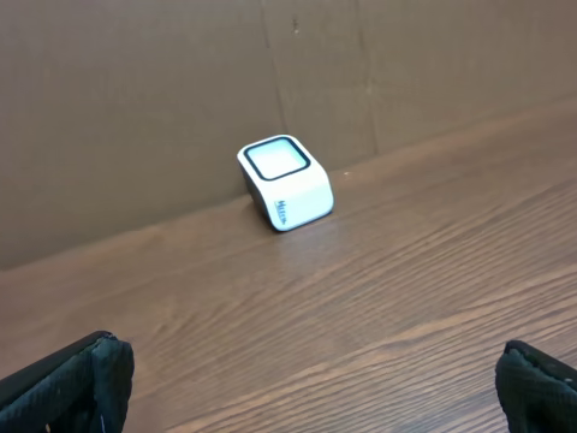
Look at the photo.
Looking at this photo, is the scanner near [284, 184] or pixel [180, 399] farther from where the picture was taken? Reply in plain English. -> Of the scanner near [284, 184] and pixel [180, 399], the one sitting further away is the scanner near [284, 184].
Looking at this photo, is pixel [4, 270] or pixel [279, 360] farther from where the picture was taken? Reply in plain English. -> Of pixel [4, 270] and pixel [279, 360], the one sitting further away is pixel [4, 270].
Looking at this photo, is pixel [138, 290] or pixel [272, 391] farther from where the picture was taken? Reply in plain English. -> Of pixel [138, 290] and pixel [272, 391], the one sitting further away is pixel [138, 290].
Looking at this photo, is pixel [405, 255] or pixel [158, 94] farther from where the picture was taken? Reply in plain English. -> Of pixel [405, 255] and pixel [158, 94], the one sitting further away is pixel [158, 94].
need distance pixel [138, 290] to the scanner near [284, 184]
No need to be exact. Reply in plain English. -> distance from pixel [138, 290] to the scanner near [284, 184] is roughly 0.21 meters
